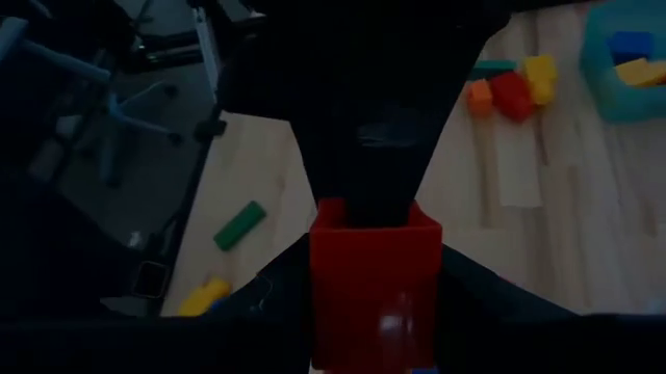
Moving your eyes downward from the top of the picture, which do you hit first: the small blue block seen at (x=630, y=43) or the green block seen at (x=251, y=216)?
The small blue block.

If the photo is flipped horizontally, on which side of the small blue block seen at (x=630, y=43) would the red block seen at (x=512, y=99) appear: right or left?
Right.

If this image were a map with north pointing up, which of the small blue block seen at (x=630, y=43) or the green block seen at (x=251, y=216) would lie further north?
The small blue block.

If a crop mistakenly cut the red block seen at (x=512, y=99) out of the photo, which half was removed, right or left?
Right.

